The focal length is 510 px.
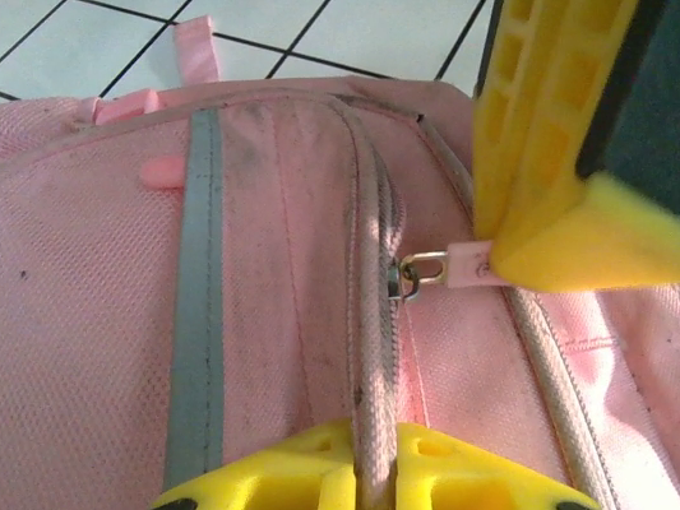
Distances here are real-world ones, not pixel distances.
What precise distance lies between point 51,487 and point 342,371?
7.0 centimetres

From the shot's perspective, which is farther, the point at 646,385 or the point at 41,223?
the point at 41,223

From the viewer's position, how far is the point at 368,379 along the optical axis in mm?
82

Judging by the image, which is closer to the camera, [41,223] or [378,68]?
[41,223]

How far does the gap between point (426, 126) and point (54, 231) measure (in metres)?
0.117

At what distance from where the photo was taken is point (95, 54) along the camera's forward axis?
360mm

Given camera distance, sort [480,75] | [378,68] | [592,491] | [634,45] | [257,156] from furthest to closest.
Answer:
[378,68]
[257,156]
[480,75]
[592,491]
[634,45]

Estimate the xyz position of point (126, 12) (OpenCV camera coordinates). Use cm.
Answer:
(-15.6, -17.8, 37.9)

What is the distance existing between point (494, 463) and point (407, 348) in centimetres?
4.2

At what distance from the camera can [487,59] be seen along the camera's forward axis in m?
0.109

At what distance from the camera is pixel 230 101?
0.547ft

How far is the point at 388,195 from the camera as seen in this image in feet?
0.395

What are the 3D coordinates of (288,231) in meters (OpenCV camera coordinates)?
(-0.013, -0.006, 0.133)

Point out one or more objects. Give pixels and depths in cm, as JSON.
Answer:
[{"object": "backpack", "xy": [87, 341], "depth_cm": 13.0}]

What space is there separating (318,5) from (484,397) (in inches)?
12.52

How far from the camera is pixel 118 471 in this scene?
0.112 m

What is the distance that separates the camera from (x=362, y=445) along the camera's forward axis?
0.248 feet

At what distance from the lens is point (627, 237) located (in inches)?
2.88
